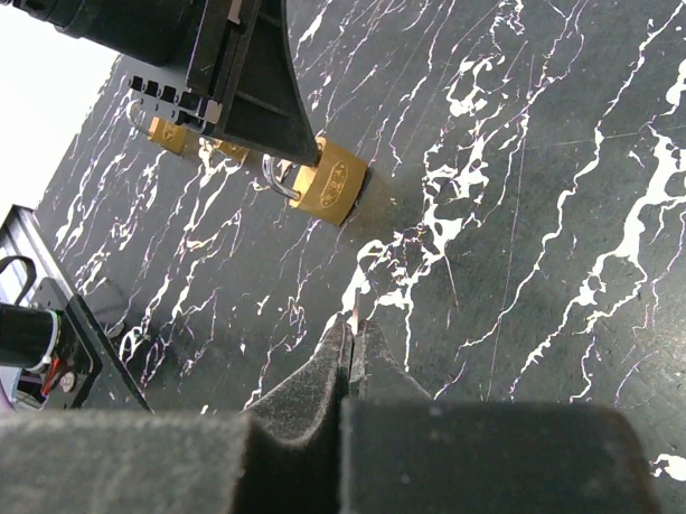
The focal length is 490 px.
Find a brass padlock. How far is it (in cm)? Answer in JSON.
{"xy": [322, 193], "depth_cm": 31.7}
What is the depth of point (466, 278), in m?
0.27
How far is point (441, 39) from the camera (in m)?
0.33
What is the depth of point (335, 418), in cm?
7.5
